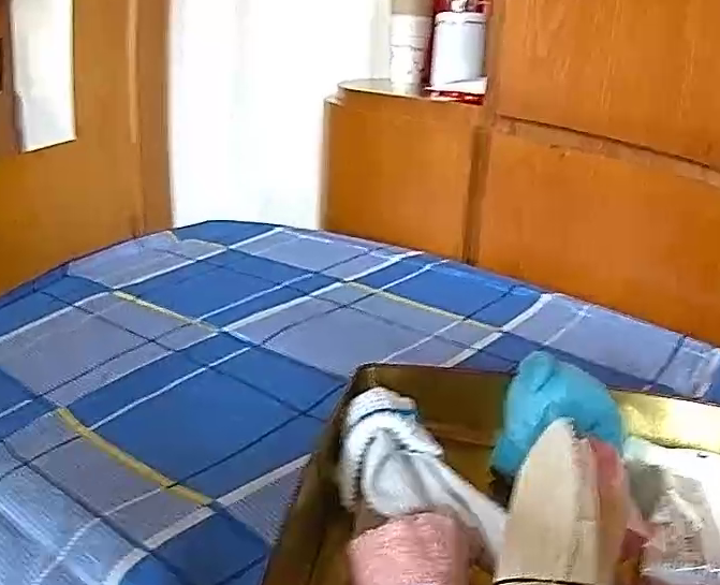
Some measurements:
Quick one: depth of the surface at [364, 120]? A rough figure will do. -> The camera is separated from the surface at [364, 120] by 0.85 meters.
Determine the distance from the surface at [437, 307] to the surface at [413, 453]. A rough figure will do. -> Measured point to point, the surface at [437, 307] and the surface at [413, 453] are 0.29 meters apart.
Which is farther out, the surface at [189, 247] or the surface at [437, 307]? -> Measured from the camera, the farther of the surface at [189, 247] and the surface at [437, 307] is the surface at [189, 247].
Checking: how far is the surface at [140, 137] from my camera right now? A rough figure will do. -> The surface at [140, 137] appears at a camera distance of 1.78 meters.
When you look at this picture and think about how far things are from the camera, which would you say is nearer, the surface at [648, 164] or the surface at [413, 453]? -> Measured from the camera, the closer of the surface at [648, 164] and the surface at [413, 453] is the surface at [413, 453].
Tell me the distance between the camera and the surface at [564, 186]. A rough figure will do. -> The camera sees the surface at [564, 186] at a depth of 0.64 meters.
